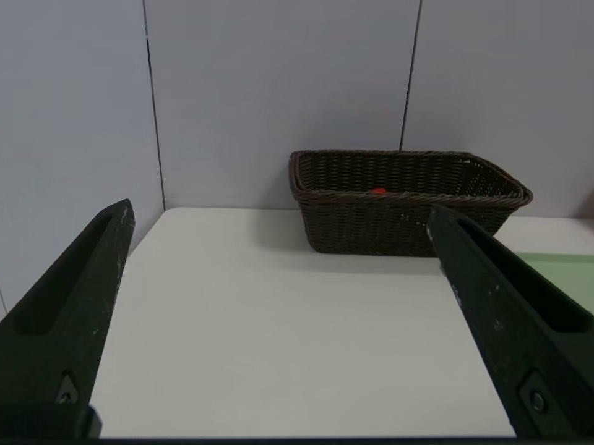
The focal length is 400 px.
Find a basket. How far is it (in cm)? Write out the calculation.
Pixel: (364, 223)
Opposite edges: (297, 202), (523, 205)
Span in the image = sqrt((523 - 297)^2 + (205 - 202)^2) = 226 px
True span ≈ 26.0 cm
Depth = focal length * true span / span in the image = 400 * 26.0 / 226 = 46.0 cm
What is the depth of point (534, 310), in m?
0.080
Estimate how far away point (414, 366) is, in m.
0.352
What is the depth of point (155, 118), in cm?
66.1
